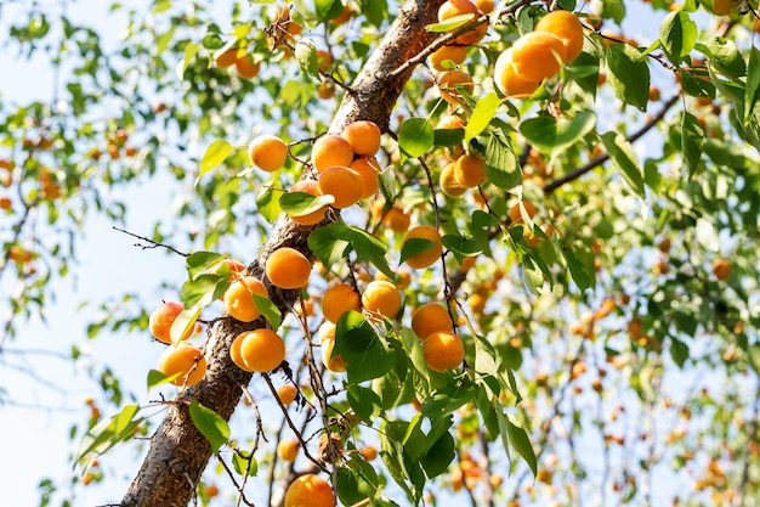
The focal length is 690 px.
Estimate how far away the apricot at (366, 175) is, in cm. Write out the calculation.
Endpoints: (364, 156), (364, 199)
Actual size ≈ 6.2 cm
Size in pixels = 199 - 156 = 43 px
Depth = focal length * actual size / size in pixels = 690 * 6.2 / 43 = 99.5 cm
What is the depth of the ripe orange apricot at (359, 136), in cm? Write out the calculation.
Endpoints: (342, 135), (381, 135)
Actual size ≈ 5.7 cm
Size in pixels = 381 - 342 = 39 px
Depth = focal length * actual size / size in pixels = 690 * 5.7 / 39 = 100.8 cm
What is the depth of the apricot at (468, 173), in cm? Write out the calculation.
Endpoints: (469, 153), (469, 188)
Actual size ≈ 5.7 cm
Size in pixels = 188 - 153 = 35 px
Depth = focal length * actual size / size in pixels = 690 * 5.7 / 35 = 112.4 cm
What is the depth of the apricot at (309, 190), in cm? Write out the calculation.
Endpoints: (308, 179), (308, 226)
Actual size ≈ 6.2 cm
Size in pixels = 226 - 179 = 47 px
Depth = focal length * actual size / size in pixels = 690 * 6.2 / 47 = 91.0 cm
